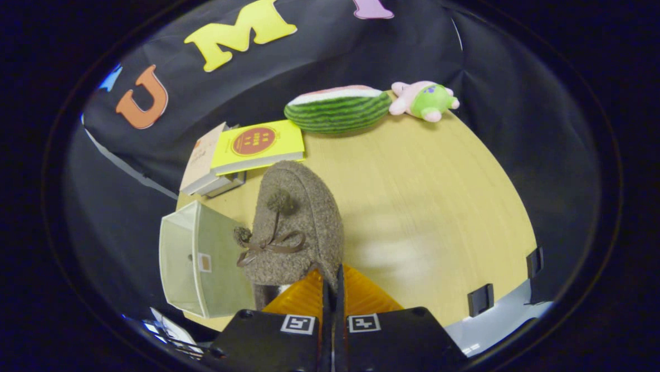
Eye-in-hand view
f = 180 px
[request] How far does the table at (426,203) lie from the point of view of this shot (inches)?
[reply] Its depth is about 13.4 in.
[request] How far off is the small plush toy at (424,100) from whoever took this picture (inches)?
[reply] The small plush toy at (424,100) sits about 15.3 in away.
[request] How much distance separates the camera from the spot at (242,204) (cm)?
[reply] About 48.8 cm from the camera.
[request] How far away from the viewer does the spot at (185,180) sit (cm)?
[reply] About 44.9 cm from the camera.
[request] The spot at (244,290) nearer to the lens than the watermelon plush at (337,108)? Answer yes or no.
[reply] Yes
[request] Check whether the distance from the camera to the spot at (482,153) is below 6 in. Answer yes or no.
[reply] No
